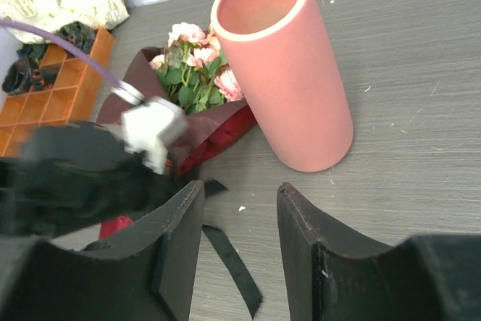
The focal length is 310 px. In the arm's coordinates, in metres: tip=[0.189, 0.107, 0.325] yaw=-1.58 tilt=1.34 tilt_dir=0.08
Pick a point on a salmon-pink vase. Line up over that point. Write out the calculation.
Salmon-pink vase: at (306, 118)
Spot straight below the gripper: (329, 261)
Offset right in the image: about 0.013 m (measured parallel to the ground, though from here the point appears left of the landing spot)
Offset up in the image: about 0.129 m
Image right, in the arm's axes = (cos(yaw), sin(yaw)) = (cos(-1.58), sin(-1.58)) = (-0.009, -1.000)
Image up, in the arm's axes = (-sin(yaw), cos(yaw)) = (1.000, -0.009)
Move = offset right * image right + offset up * image up = 0.013 * (-0.009, -1.000) + 0.129 * (1.000, -0.009) = (0.129, -0.014) m
New position = tip + move = (0.189, 0.107) + (0.129, -0.014) = (0.318, 0.093) m
Distance to move = sqrt(0.129^2 + (-0.014)^2) = 0.130 m
Already lined up (within 0.02 m)? 0.130 >= 0.02, so no
